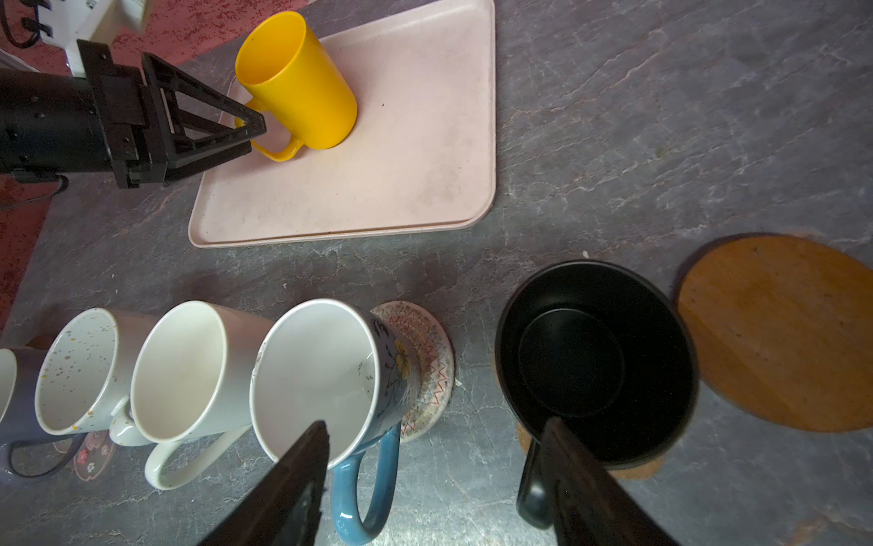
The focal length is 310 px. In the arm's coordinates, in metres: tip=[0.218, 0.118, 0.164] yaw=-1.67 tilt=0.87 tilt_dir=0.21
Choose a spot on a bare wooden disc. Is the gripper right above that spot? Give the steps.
Bare wooden disc: pixel (779, 331)
Spot straight below the gripper: (498, 405)
Gap right in the image: about 0.173 m
Gap up in the image: about 0.040 m
Image right, in the arm's axes = (cos(yaw), sin(yaw)) = (cos(-1.67), sin(-1.67)) = (-0.099, -0.995)
Image up, in the arm's axes = (-sin(yaw), cos(yaw)) = (0.995, -0.099)
Move = gap right * image right + gap up * image up = 0.173 * (-0.099, -0.995) + 0.040 * (0.995, -0.099) = (0.023, -0.176) m
Target = tip + move = (0.218, 0.118) + (0.023, -0.176) = (0.241, -0.058) m
Length of the move = sqrt(0.023^2 + (-0.176)^2) = 0.177 m
Lined up (within 0.02 m)? 0.177 >= 0.02, so no
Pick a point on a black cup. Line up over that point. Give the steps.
Black cup: pixel (594, 360)
Spot straight below the gripper: (498, 405)
Gap right in the image: about 0.070 m
Gap up in the image: about 0.028 m
Image right, in the arm's axes = (cos(yaw), sin(yaw)) = (cos(-1.67), sin(-1.67)) = (-0.099, -0.995)
Image up, in the arm's axes = (-sin(yaw), cos(yaw)) = (0.995, -0.099)
Move = gap right * image right + gap up * image up = 0.070 * (-0.099, -0.995) + 0.028 * (0.995, -0.099) = (0.021, -0.072) m
Target = tip + move = (0.218, 0.118) + (0.021, -0.072) = (0.239, 0.046) m
Length of the move = sqrt(0.021^2 + (-0.072)^2) = 0.075 m
Lined up before moving (within 0.02 m)? 0.075 >= 0.02, so no
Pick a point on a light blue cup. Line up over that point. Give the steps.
Light blue cup: pixel (321, 378)
Spot straight below the gripper: (498, 405)
Gap right in the image: about -0.111 m
Gap up in the image: about 0.019 m
Image right, in the arm's axes = (cos(yaw), sin(yaw)) = (cos(-1.67), sin(-1.67)) = (-0.099, -0.995)
Image up, in the arm's axes = (-sin(yaw), cos(yaw)) = (0.995, -0.099)
Move = gap right * image right + gap up * image up = -0.111 * (-0.099, -0.995) + 0.019 * (0.995, -0.099) = (0.030, 0.109) m
Target = tip + move = (0.218, 0.118) + (0.030, 0.109) = (0.248, 0.227) m
Length of the move = sqrt(0.030^2 + 0.109^2) = 0.113 m
Lined up before moving (within 0.02 m)? 0.113 >= 0.02, so no
